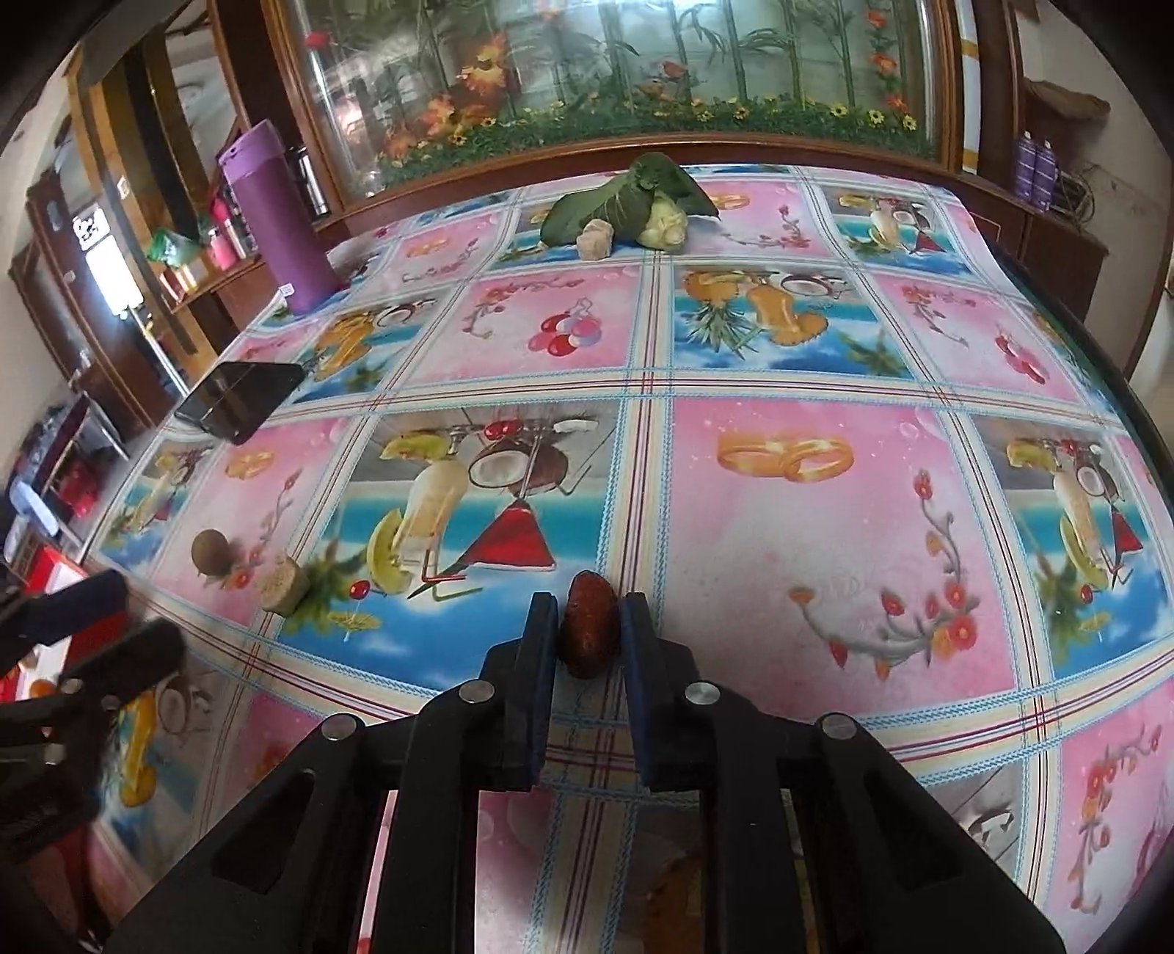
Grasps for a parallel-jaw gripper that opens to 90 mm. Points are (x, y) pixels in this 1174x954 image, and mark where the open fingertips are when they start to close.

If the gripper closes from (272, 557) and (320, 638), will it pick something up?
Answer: Yes

